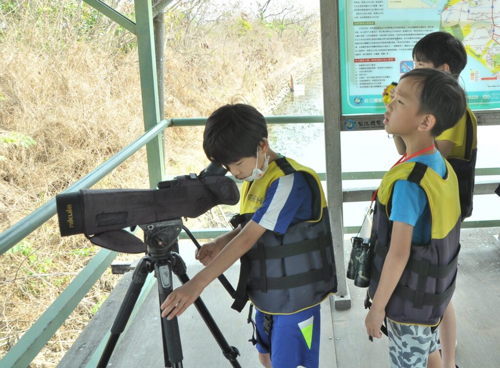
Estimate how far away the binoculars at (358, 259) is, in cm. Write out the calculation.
Edge pixels: (363, 239), (356, 286)
True span ≈ 15.3 cm
Span in the image = √((363 - 356)² + (286 - 239)²) = 48 px
Focal length ≈ 470 px
Distance = focal length × true span / span in the image = 470 × 15.3 / 48 = 149.8 cm
